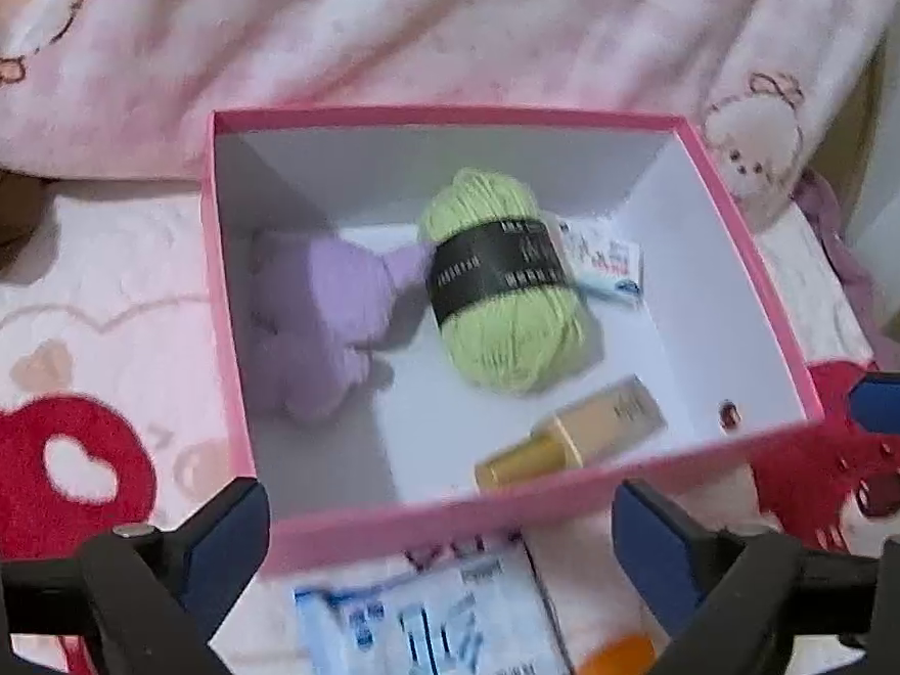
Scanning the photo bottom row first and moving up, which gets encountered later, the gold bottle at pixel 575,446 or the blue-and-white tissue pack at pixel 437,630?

the gold bottle

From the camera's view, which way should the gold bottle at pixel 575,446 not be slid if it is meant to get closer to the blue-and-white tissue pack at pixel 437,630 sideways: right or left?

right

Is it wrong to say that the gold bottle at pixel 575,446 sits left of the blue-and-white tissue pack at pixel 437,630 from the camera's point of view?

yes

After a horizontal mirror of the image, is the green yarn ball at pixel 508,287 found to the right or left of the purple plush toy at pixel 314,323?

left

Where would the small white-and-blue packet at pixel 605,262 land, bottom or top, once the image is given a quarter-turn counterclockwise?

top

